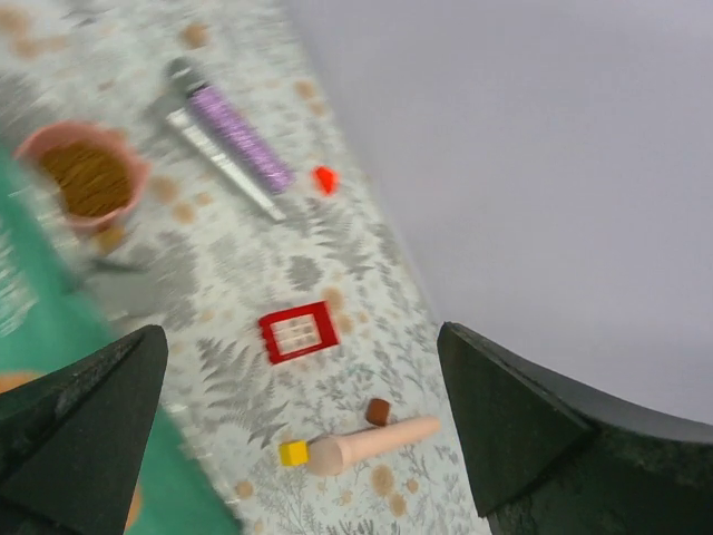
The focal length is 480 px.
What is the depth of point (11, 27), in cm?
59.9
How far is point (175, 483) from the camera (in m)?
0.233
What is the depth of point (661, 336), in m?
0.594
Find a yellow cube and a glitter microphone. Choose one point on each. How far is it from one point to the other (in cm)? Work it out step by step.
Yellow cube: at (294, 454), depth ~ 58.4 cm
Glitter microphone: at (212, 108), depth ~ 67.7 cm
Difference across the image ~ 46.6 cm
Depth difference = 67.7 - 58.4 = 9.3 cm
Straight-line distance = sqrt(difference across the image**2 + depth difference**2) = sqrt(46.6**2 + 9.3**2) = 47.5 cm
